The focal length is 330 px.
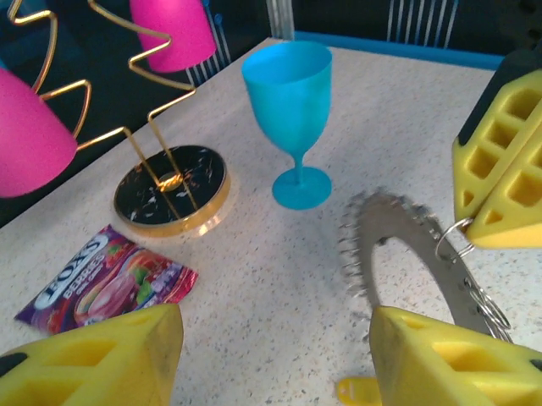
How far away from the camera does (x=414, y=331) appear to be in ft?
0.244

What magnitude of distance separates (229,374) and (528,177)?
0.266 m

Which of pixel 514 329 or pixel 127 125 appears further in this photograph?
pixel 127 125

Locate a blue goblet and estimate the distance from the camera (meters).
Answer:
(292, 118), 0.298 meters

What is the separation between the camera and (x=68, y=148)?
291 mm

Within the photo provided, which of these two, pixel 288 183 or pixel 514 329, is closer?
pixel 514 329

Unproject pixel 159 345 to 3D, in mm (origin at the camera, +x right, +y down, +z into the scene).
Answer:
(-27, 34, 79)

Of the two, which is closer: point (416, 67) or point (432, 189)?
point (432, 189)

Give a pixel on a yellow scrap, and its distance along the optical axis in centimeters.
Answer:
(356, 392), 25.9 centimeters

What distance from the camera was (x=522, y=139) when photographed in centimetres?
11.3

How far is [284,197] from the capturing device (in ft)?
1.343

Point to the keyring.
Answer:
(396, 245)

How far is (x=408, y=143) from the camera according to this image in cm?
43.9

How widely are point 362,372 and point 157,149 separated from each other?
0.428 m

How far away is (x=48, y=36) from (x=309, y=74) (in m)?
0.371

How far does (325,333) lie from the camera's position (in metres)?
0.294

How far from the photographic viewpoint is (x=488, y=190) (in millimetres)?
122

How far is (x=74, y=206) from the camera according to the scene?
468 millimetres

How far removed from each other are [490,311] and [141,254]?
314 millimetres

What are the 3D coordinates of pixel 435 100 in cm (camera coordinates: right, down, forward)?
(24.8, -15.4, 49.2)
